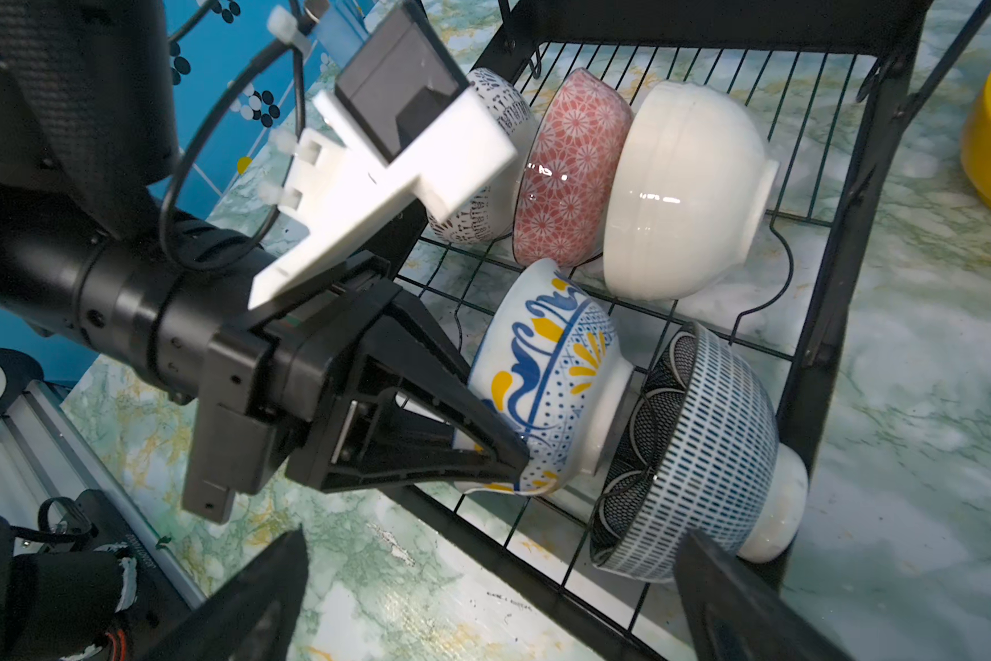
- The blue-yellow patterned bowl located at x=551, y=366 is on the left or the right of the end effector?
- Right.
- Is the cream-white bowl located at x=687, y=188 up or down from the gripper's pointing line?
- Up.
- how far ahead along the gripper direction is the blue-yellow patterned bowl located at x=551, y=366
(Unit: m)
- 0.070 m.
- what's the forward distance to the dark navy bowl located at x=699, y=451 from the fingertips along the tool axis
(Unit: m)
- 0.041 m.
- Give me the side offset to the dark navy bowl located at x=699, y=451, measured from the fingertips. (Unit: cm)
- 7.6 cm right.
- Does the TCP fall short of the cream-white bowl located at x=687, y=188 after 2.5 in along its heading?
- Yes.
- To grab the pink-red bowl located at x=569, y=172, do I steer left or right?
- Right.
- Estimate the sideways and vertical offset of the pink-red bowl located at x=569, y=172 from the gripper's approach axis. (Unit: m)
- 0.046 m right / 0.068 m up.
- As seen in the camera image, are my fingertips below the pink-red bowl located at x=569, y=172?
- Yes.
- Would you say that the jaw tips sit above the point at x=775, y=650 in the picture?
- Yes.
